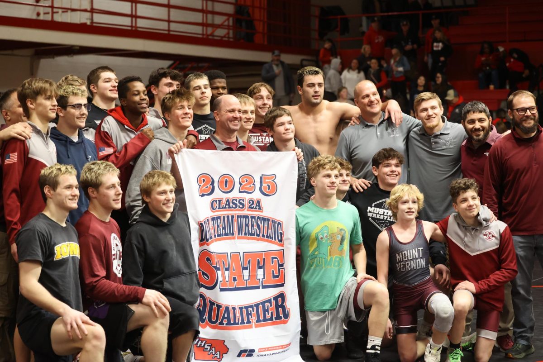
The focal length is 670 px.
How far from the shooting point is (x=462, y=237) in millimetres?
5590

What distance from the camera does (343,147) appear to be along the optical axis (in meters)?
6.43

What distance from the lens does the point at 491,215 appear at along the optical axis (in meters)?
5.59

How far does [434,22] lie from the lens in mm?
17375

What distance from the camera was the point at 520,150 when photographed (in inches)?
227

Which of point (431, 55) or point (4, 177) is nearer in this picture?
point (4, 177)

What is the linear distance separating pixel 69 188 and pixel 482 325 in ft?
11.3

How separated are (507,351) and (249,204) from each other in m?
2.53

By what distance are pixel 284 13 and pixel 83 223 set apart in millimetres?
17199

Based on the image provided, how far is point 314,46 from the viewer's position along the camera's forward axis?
72.7 feet

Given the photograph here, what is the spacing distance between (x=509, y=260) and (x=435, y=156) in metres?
1.21

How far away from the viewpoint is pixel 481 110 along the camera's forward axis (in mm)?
5938

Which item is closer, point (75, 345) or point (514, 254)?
point (75, 345)

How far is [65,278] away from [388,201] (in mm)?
2687

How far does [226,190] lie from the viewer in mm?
5312

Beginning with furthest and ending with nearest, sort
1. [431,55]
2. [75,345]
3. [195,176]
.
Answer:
1. [431,55]
2. [195,176]
3. [75,345]

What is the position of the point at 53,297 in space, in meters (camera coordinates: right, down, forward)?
(-1.36, 0.73, 4.18)

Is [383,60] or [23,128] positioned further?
[383,60]

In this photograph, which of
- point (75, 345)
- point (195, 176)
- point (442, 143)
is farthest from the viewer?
point (442, 143)

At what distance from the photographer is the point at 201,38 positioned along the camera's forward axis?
16.5m

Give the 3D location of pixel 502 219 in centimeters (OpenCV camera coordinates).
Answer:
(204, 34, 593)

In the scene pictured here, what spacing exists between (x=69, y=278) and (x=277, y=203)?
5.92ft

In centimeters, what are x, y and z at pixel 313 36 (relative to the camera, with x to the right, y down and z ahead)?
(140, -476, 2217)
